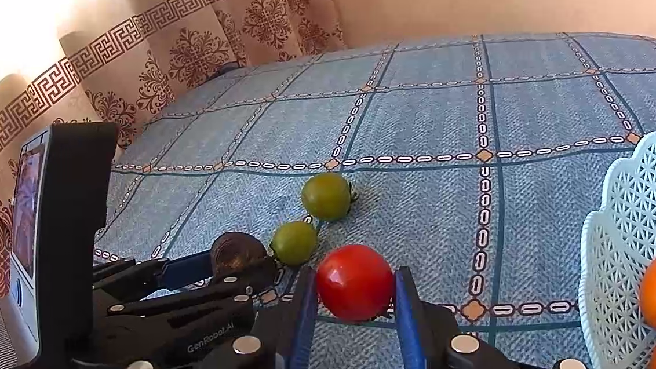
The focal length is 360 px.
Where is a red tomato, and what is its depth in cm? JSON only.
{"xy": [355, 282], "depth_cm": 11.4}
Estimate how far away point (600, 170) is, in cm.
20.8
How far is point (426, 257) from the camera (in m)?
0.209
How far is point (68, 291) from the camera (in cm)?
9.3
